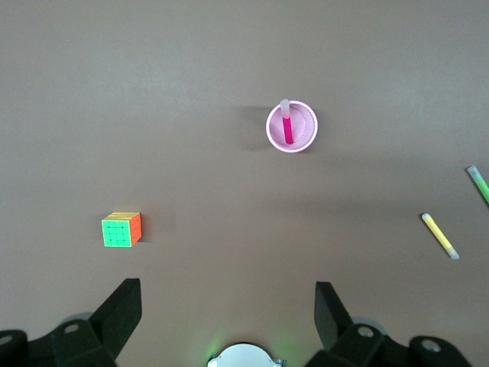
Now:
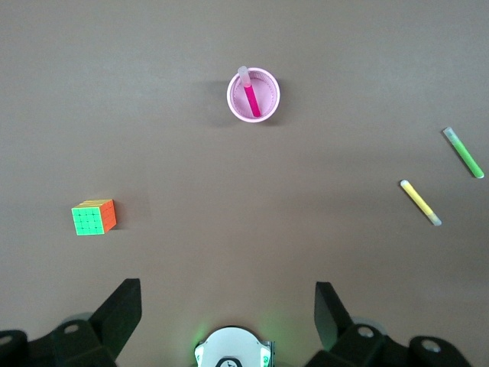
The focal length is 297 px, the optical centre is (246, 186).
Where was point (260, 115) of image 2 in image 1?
[293, 143]
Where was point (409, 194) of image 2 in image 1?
[429, 227]
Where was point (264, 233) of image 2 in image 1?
[286, 255]
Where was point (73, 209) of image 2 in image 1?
[103, 221]
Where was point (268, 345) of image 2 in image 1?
[279, 364]
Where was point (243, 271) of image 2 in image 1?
[261, 290]
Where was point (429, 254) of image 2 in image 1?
[444, 285]
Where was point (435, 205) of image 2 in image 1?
[453, 239]
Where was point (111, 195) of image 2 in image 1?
[138, 208]
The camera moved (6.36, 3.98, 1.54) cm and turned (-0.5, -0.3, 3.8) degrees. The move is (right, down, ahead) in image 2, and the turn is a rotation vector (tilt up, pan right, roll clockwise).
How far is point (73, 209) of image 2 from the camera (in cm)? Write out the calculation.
Same point in image 1: (103, 221)
Lens distortion: small
Corrected for the turn = (103, 221) rotated by (0.5, 0.3, -3.8) degrees = (108, 228)
Parallax in x = 108 - 73 = 35 px
Pixels from centre = 108 - 246 = -138 px
Depth = (focal length × move right - pixels from centre × move ahead) / parallax = (297 × 6.36 - (-138) × 1.54) / 35 = (1888.92 - (-212.52)) / 35 = 2101.44 / 35 = 60.0 cm
